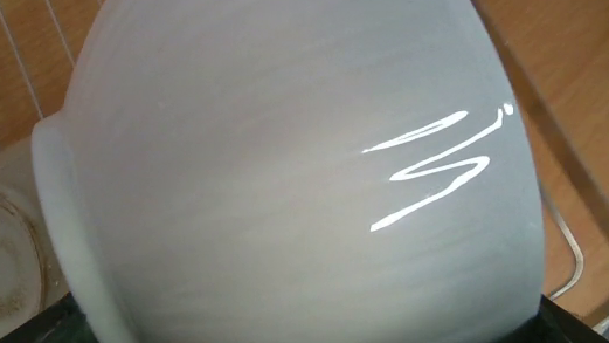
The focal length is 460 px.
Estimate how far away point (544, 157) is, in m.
0.34
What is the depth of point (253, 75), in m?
0.06
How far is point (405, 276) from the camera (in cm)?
6.2
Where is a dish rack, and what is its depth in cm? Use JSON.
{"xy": [4, 12], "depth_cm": 31.9}
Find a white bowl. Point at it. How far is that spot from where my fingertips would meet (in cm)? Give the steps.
Where the fingertips would meet: pixel (306, 300), depth ≈ 9.5 cm
White bowl: pixel (296, 141), depth ≈ 6.0 cm
Forward = object depth - fingertip depth = 6.0 - 9.5 = -3.5 cm
Right of the fingertips ≈ -0.2 cm
Down from the fingertips ≈ -3.3 cm
Straight-line distance = √(forward² + right² + down²) = √((-3.5)² + (-0.2)² + (-3.3)²) = 4.8 cm
